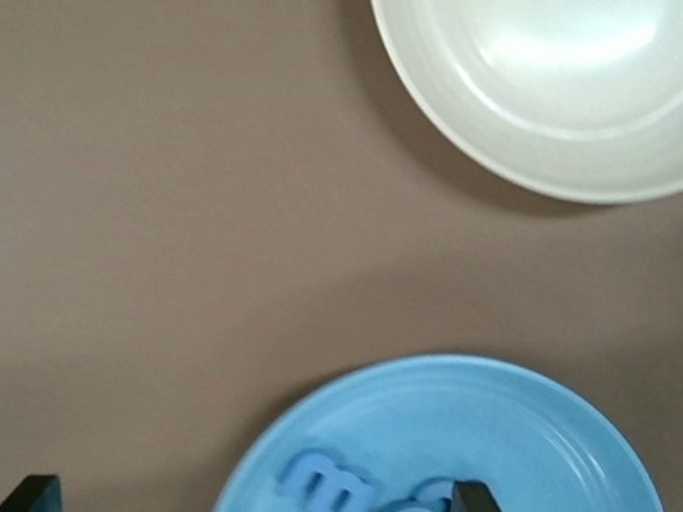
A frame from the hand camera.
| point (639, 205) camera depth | 30.1 cm |
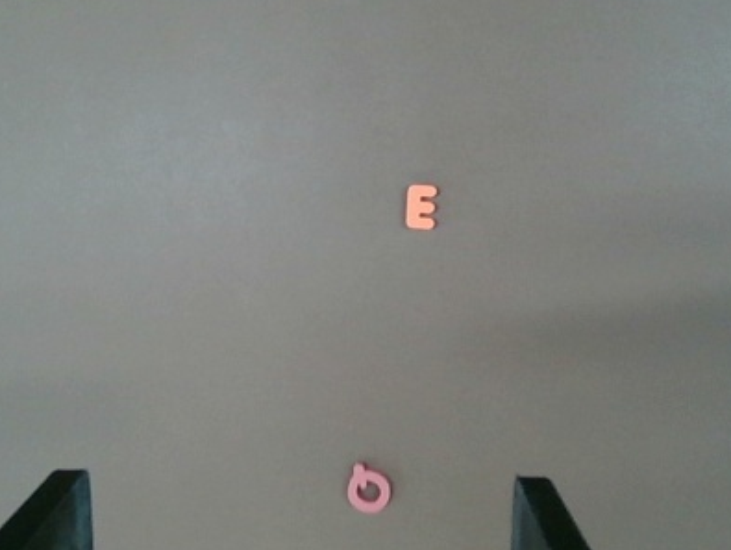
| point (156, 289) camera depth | 55.8 cm |
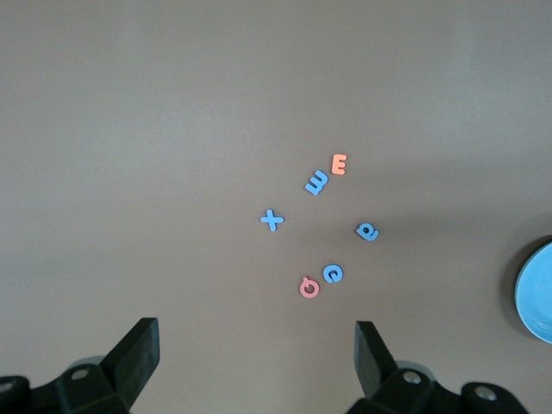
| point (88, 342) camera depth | 62.6 cm |
